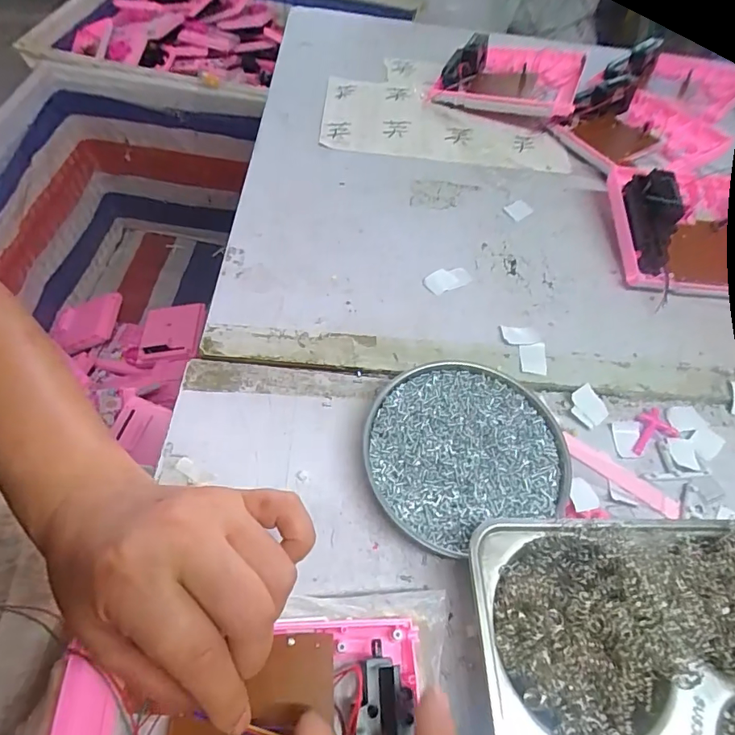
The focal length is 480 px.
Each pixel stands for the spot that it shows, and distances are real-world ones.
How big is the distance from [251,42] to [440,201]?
1114mm

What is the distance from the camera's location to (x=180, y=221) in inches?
49.10

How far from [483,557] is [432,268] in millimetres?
250

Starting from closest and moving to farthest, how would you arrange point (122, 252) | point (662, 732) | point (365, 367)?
point (662, 732) → point (365, 367) → point (122, 252)

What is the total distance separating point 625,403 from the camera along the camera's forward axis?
375mm

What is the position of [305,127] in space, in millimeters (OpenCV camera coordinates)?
(-66, -255, 508)

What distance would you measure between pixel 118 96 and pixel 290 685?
1.17m

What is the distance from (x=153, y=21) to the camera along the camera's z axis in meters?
1.25

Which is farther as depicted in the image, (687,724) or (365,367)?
(365,367)

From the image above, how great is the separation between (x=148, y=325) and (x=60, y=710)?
96.3cm

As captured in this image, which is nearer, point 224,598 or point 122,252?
point 224,598

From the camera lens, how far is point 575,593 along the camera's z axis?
258 millimetres

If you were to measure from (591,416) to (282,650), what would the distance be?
0.884 ft

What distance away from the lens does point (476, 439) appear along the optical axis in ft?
1.09

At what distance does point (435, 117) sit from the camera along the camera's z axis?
557 mm

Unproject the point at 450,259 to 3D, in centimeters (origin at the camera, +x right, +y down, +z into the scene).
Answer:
(7.6, -9.8, 43.4)

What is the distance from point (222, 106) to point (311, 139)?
597 mm

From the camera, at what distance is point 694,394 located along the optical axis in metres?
0.38

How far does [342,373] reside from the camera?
1.201 feet

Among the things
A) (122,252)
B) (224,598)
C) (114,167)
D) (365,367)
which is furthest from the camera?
(122,252)

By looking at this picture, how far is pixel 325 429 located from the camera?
1.123ft

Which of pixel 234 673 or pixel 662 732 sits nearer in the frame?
pixel 234 673

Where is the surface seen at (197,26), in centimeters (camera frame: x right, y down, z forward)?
(-43.1, -86.8, 121.4)
